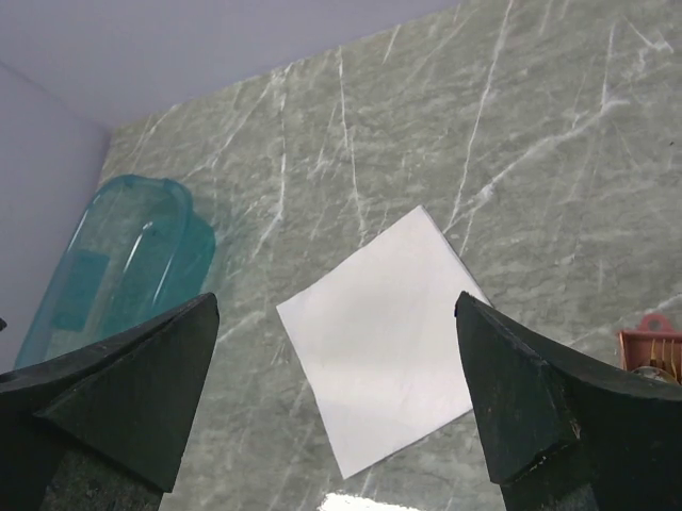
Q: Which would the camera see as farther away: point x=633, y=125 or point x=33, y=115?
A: It's point x=33, y=115.
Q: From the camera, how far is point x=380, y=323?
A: That's 43.4 cm.
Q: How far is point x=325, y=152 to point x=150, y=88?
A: roughly 41.4 cm
